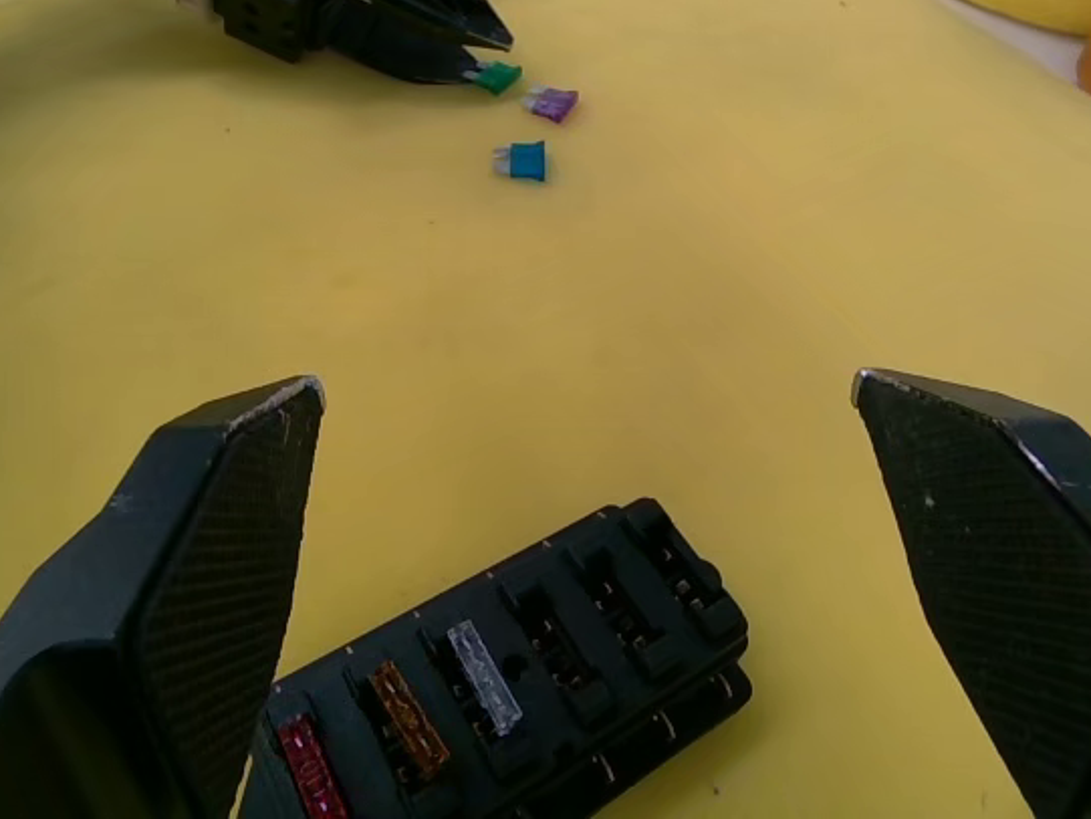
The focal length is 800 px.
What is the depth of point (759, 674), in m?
0.168
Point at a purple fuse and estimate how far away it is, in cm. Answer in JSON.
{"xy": [545, 101], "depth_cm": 29.4}
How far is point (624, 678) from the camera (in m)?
0.141
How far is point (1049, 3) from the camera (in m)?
0.467
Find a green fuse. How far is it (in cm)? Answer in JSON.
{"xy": [495, 77], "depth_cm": 30.1}
